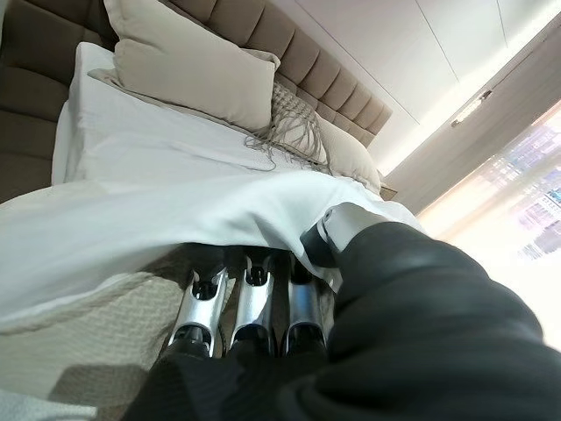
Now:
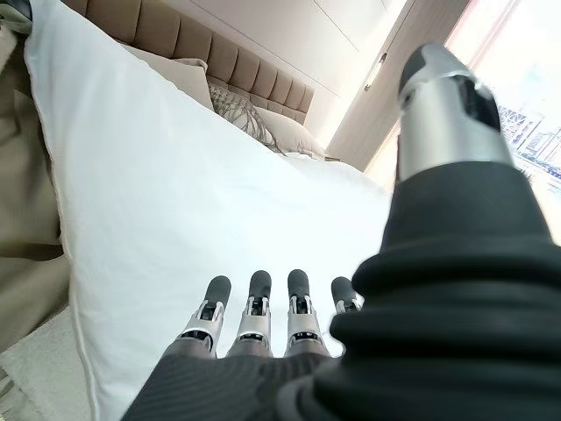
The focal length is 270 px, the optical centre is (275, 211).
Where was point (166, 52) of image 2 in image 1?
[239, 39]
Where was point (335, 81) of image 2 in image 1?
[420, 107]
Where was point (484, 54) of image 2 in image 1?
out of view
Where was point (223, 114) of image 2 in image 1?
[279, 121]
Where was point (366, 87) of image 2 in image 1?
[455, 122]
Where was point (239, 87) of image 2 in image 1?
[309, 92]
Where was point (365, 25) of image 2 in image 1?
[475, 54]
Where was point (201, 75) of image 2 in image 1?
[268, 72]
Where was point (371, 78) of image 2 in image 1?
[463, 114]
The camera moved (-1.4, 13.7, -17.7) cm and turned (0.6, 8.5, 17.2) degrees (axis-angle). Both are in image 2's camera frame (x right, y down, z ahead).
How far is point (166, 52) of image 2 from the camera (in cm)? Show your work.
In image 1: (239, 39)
Lens distortion: small
With the camera's turn undone = (239, 39) rotated by (-0.6, -8.5, -17.2) degrees = (146, 60)
Parallax in x = 146 - 166 = -20 px
Pixels from centre = 146 - 275 = -129 px
Depth = (focal length * move right - pixels from centre * move ahead) / parallax = (270 * (-1.4) - (-129) * (-17.7)) / (-20) = (-378 - 2283.3) / (-20) = -2661.3 / (-20) = 133.1 cm
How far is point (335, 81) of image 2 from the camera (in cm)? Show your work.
In image 1: (420, 107)
Lens distortion: small
With the camera's turn undone = (420, 107) rotated by (-0.6, -8.5, -17.2) degrees = (338, 86)
Parallax in y = 86 - 81 = 5 px, too small to triangulate
Depth by eye: about 264.7 cm
